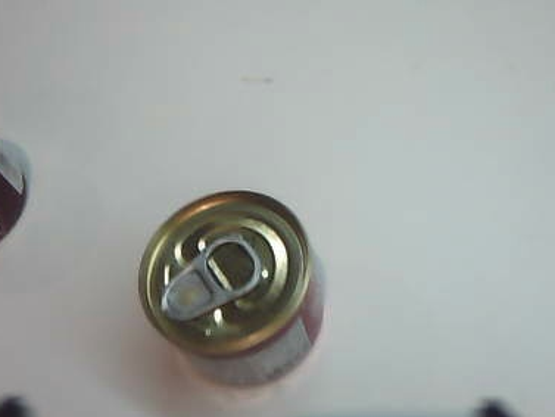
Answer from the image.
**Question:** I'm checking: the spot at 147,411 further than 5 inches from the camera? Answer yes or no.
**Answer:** yes

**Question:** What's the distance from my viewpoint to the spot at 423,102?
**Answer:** It's roughly 10.9 inches from the lens.

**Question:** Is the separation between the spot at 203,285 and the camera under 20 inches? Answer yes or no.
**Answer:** yes

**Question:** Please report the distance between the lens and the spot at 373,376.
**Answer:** I'd say 8.8 inches.

